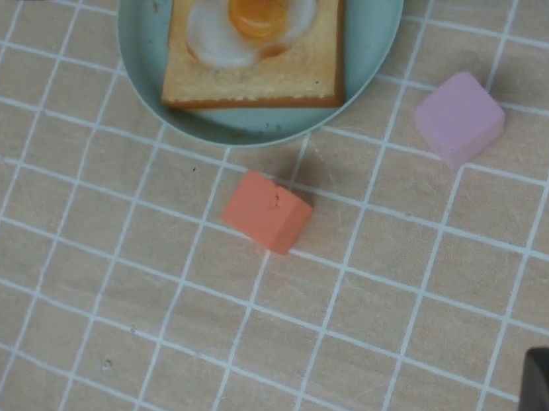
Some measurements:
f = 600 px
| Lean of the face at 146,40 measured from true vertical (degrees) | 54 |
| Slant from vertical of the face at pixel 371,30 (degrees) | 75 |
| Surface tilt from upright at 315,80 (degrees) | 85 |
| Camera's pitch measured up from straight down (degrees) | 22 |
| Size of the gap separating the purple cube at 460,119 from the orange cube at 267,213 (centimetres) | 7.5 |
